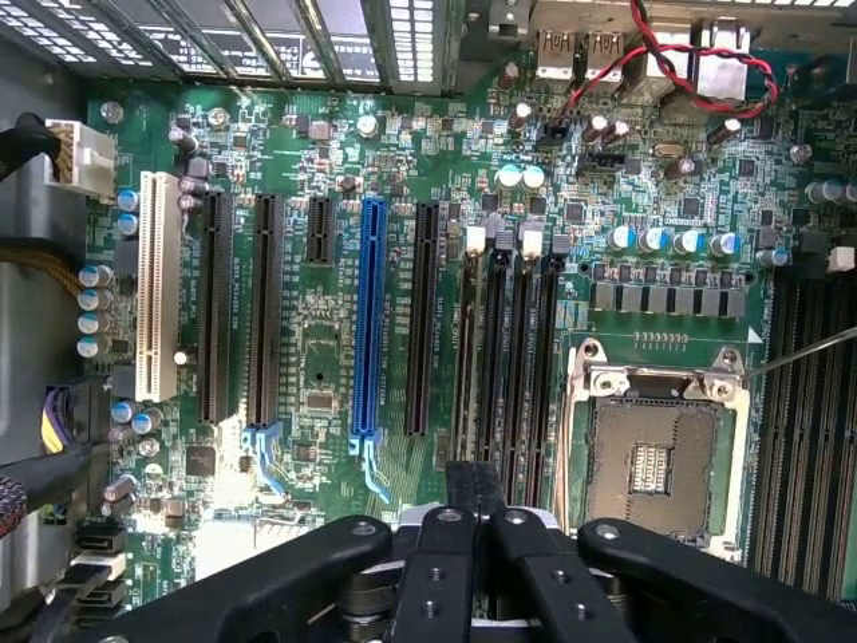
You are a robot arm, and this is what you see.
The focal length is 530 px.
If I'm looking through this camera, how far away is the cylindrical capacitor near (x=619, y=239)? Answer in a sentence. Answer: Along the camera's viewing axis, the cylindrical capacitor near (x=619, y=239) is 19.9 cm out.
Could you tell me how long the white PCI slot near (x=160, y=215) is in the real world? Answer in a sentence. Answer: A ruler laid along the white PCI slot near (x=160, y=215) would read about 8.3 cm.
